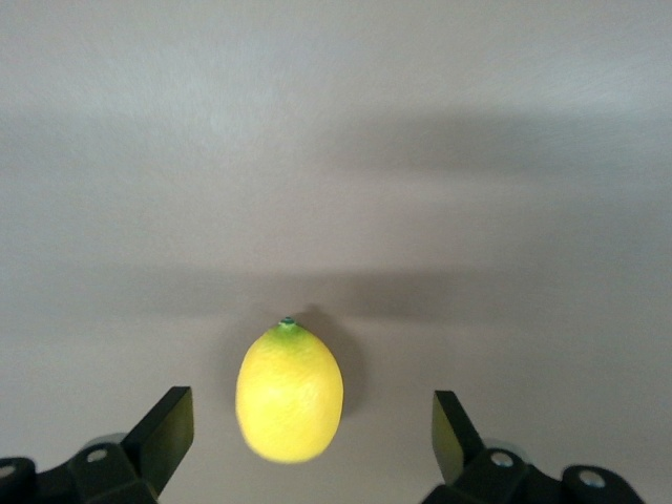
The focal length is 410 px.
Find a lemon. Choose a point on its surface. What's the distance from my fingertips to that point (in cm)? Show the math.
Where the fingertips would meet: pixel (313, 410), depth ≈ 16.4 cm
Lemon: pixel (289, 394), depth ≈ 19.0 cm
Ahead = object depth - fingertip depth = 19.0 - 16.4 = 2.6 cm
Right of the fingertips ≈ -1.3 cm
Down from the fingertips ≈ 0.2 cm
Distance = √(ahead² + right² + down²) = √(2.6² + (-1.3)² + 0.2²) = 2.9 cm
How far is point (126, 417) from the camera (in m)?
0.243
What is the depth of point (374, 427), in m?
0.240
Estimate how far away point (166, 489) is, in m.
0.258
